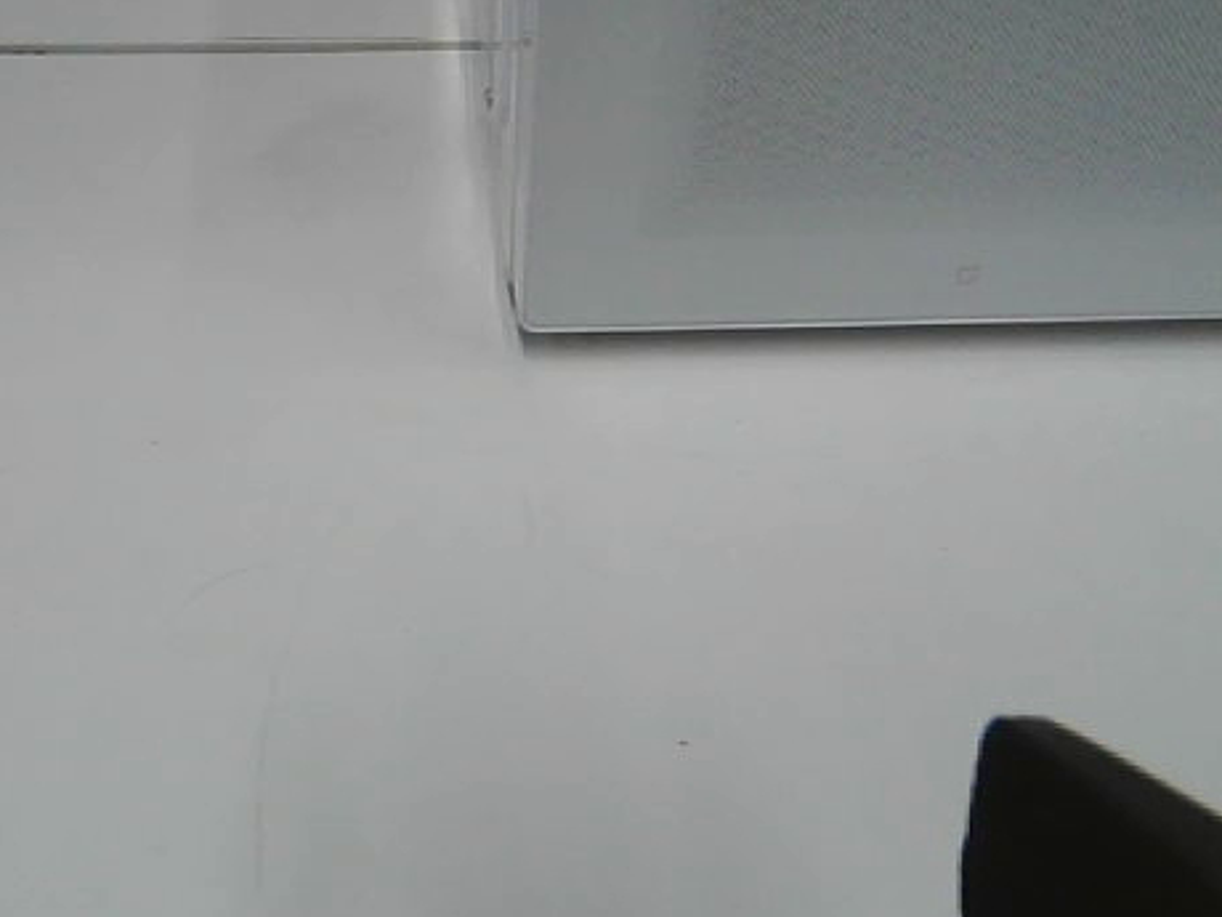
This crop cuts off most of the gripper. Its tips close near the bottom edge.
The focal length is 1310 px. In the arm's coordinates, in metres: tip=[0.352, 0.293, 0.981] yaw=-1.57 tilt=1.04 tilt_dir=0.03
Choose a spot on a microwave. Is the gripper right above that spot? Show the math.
Microwave: at (912, 147)
Spot straight below the gripper: below the image
Offset right in the image ≈ 0.166 m
Offset up in the image ≈ 0.373 m
Image right, in the arm's axes = (cos(yaw), sin(yaw)) = (cos(-1.57), sin(-1.57)) = (0.001, -1.000)
Image up, in the arm's axes = (-sin(yaw), cos(yaw)) = (1.000, 0.001)
Move = offset right · image right + offset up · image up = 0.166 · (0.001, -1.000) + 0.373 · (1.000, 0.001) = (0.373, -0.166) m
New position = tip + move = (0.352, 0.293) + (0.373, -0.166) = (0.725, 0.127) m
Length of the move = √(0.373² + (-0.166)²) = 0.408 m
Lined up (within 0.02 m)? 0.408 ≥ 0.02, so no
